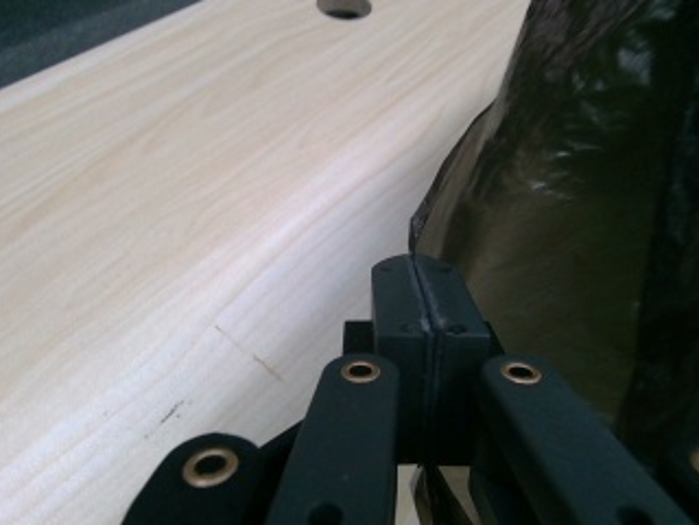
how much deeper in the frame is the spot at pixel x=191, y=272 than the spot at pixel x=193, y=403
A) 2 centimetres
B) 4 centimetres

B

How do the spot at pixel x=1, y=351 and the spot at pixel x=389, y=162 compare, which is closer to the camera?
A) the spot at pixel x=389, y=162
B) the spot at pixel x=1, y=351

B

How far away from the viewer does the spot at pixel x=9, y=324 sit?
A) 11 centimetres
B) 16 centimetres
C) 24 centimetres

C

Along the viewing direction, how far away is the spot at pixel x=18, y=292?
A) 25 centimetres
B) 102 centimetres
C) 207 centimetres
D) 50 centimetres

A

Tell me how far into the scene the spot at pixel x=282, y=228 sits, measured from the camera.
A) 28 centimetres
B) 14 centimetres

A

